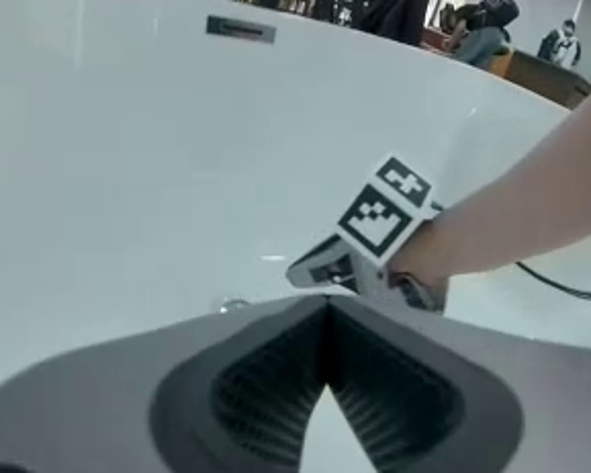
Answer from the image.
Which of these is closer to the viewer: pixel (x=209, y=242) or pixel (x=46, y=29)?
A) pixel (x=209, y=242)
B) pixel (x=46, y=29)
B
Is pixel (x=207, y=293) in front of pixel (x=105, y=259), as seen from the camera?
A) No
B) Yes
A
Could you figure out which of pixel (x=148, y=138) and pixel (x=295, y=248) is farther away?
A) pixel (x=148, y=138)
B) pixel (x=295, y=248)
B
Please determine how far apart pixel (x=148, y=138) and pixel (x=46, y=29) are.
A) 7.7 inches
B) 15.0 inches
A
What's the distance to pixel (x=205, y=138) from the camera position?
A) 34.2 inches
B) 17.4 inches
B
